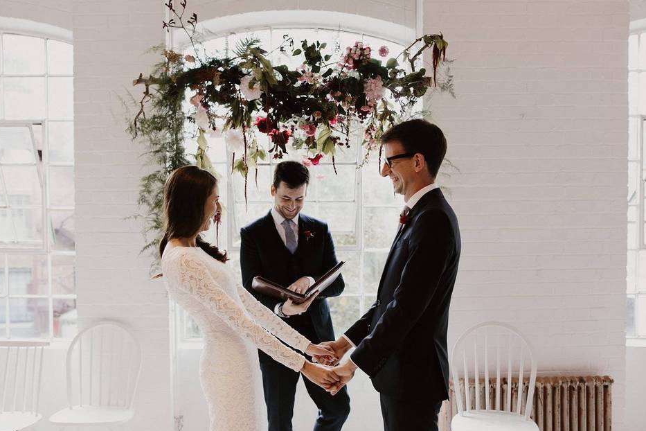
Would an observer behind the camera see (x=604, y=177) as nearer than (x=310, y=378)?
No

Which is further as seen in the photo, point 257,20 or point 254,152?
point 257,20

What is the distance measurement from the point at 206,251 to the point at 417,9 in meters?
2.33

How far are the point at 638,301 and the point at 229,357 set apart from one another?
3.31 meters

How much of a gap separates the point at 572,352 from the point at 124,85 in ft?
10.8

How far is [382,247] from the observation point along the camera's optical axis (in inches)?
167

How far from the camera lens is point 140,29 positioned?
3667 mm

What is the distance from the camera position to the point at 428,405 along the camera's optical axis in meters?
2.30

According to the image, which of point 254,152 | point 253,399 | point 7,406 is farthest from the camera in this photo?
point 7,406

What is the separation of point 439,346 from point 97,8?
2.95 m

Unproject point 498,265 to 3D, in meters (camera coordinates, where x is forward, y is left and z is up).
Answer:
(3.67, -1.10, -0.31)

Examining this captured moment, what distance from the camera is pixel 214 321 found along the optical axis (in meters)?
2.36

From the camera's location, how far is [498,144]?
3.65m

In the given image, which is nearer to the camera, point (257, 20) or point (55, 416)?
point (55, 416)

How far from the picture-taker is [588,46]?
3.63 metres

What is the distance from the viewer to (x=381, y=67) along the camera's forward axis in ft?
10.1

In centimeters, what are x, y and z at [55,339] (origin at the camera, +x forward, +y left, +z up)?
(431, 198, -91)

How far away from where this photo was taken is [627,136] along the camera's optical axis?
12.0ft

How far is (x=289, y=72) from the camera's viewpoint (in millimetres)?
3051

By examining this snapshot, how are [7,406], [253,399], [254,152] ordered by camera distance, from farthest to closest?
[7,406] → [254,152] → [253,399]

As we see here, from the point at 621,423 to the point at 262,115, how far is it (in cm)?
293

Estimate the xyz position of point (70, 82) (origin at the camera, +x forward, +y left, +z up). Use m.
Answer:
(4.25, 1.84, 0.97)

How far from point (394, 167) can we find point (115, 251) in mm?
2103
